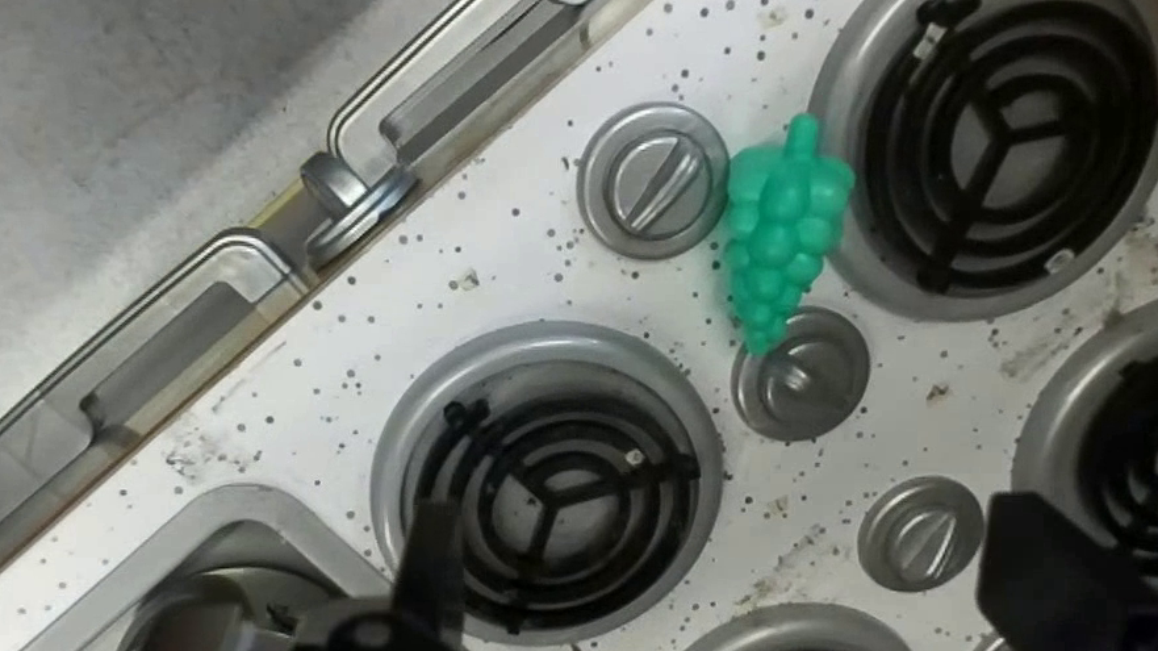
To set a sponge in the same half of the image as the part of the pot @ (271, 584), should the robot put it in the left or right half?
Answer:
left
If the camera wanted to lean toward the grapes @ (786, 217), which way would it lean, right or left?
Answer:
right
